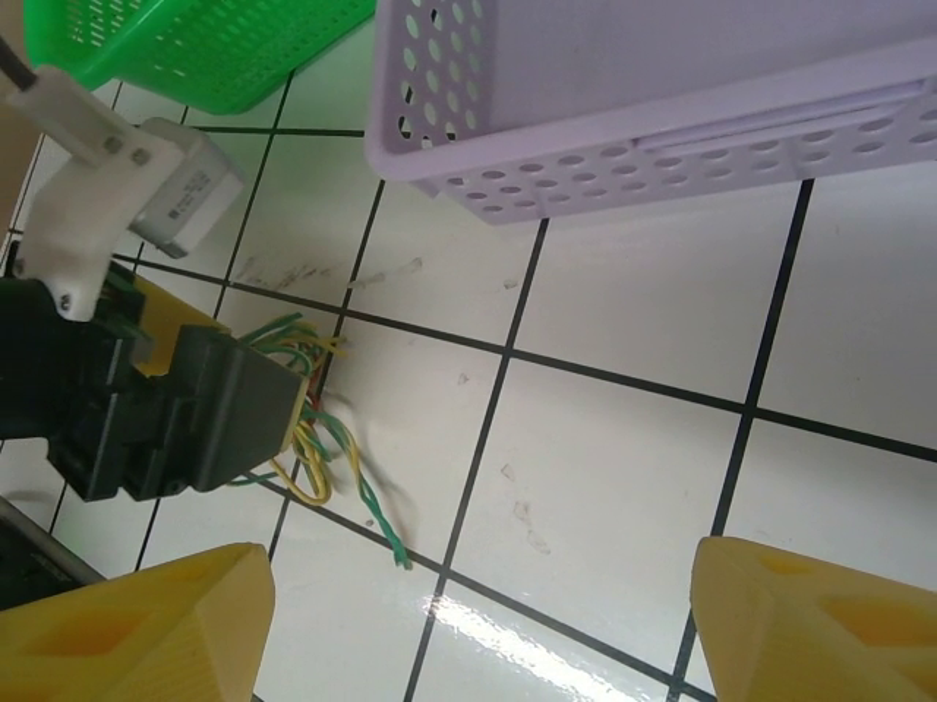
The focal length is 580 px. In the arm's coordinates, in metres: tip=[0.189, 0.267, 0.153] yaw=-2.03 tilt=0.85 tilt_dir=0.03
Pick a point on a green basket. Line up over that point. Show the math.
Green basket: pixel (213, 54)
Where the gripper would land: (661, 532)
Error right in the image: about -0.199 m
Error up in the image: about 0.252 m
Image right, in the arm's axes = (cos(yaw), sin(yaw)) = (cos(-2.03), sin(-2.03)) = (-0.443, -0.896)
Image up, in the arm's axes = (-sin(yaw), cos(yaw)) = (0.896, -0.443)
Move = error right * image right + error up * image up = -0.199 * (-0.443, -0.896) + 0.252 * (0.896, -0.443) = (0.314, 0.067) m
New position = tip + move = (0.189, 0.267) + (0.314, 0.067) = (0.503, 0.334) m
Length of the move = sqrt(0.314^2 + 0.067^2) = 0.321 m
Already lined up (within 0.02 m)? 0.321 >= 0.02, so no
